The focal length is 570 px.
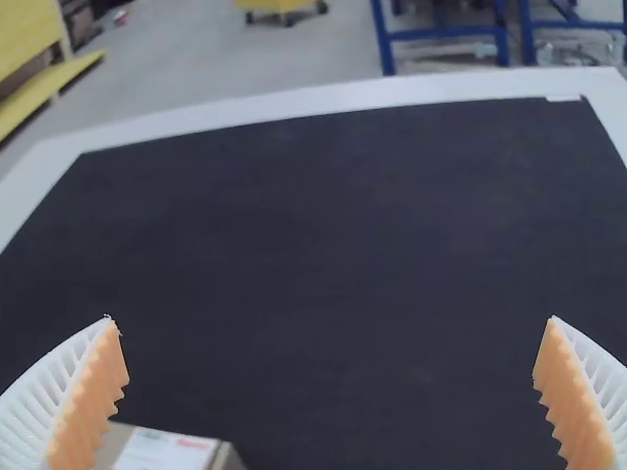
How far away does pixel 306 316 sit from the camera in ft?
1.944

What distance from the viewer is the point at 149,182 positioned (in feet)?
3.101

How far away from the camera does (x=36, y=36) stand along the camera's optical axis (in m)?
5.088

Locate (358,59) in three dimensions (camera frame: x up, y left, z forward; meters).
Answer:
(1.216, -0.304, 3.741)

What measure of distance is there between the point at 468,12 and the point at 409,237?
3875mm

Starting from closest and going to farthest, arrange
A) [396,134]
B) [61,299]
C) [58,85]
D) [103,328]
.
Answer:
[103,328], [61,299], [396,134], [58,85]

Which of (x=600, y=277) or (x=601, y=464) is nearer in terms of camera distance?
(x=601, y=464)

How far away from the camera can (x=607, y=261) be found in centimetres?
55.4

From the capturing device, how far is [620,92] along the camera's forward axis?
35.59 inches

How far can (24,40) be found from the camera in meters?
4.925

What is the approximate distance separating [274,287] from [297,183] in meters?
0.227

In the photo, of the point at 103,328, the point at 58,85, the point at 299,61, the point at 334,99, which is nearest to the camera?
the point at 103,328

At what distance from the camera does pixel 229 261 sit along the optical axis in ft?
2.303

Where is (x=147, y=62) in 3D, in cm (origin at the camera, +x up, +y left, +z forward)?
(166.2, 159.4, 498.4)

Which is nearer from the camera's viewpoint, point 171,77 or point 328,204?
point 328,204

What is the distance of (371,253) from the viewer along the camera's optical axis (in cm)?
65.7

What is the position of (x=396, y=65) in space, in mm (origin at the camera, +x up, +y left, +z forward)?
(1056, -509, 3352)

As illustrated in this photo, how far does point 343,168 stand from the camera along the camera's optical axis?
83.5cm

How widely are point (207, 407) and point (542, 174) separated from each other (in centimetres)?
52.6

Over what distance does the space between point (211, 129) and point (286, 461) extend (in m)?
0.770

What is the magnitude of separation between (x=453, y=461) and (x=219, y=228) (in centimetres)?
47.2

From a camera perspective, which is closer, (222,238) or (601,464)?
(601,464)

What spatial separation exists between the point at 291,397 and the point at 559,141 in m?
0.564
